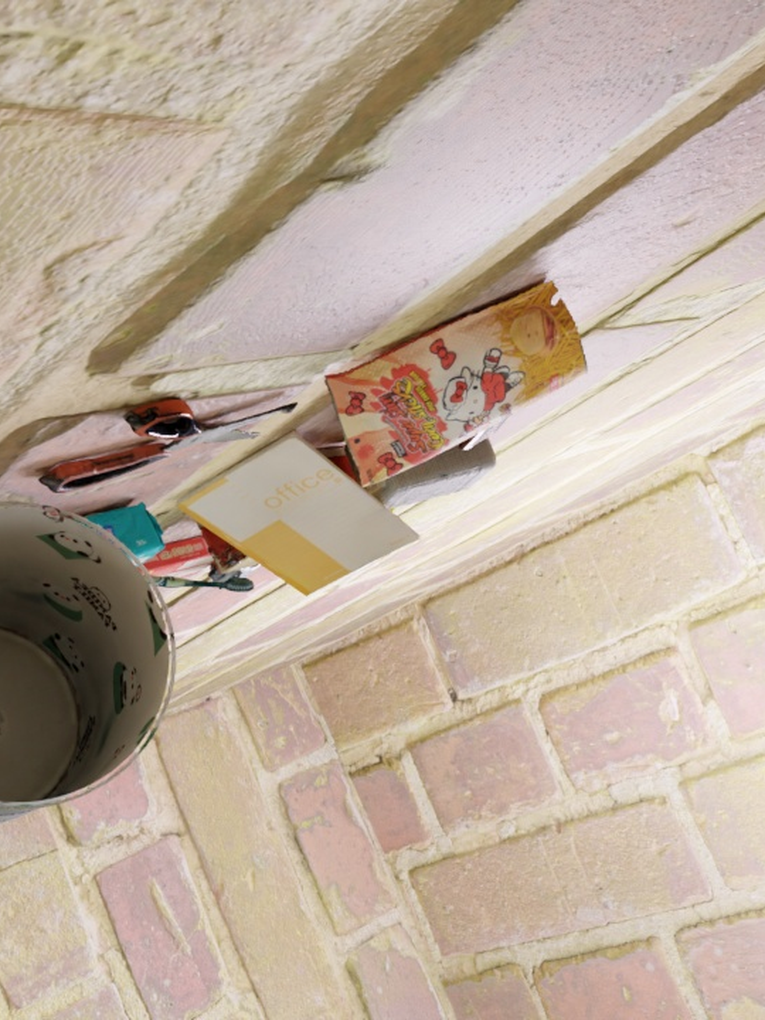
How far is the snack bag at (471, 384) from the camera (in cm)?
107.4
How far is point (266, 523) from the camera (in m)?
1.29
